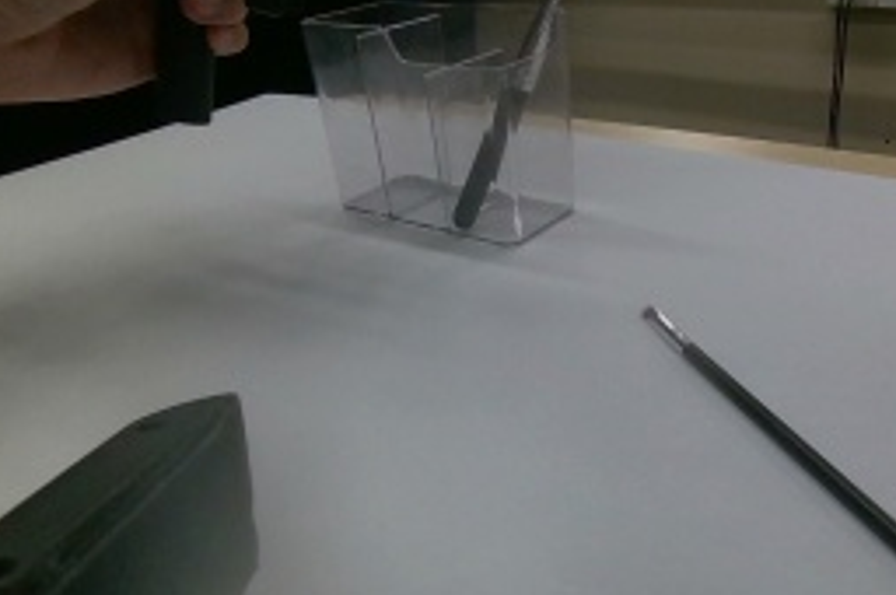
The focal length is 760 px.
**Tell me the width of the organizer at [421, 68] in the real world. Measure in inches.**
Something like 5.1in.

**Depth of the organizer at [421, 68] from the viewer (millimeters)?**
The depth is 344mm.

